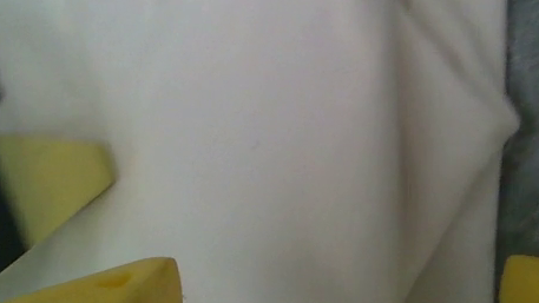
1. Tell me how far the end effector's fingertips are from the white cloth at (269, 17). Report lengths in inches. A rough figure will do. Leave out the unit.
3
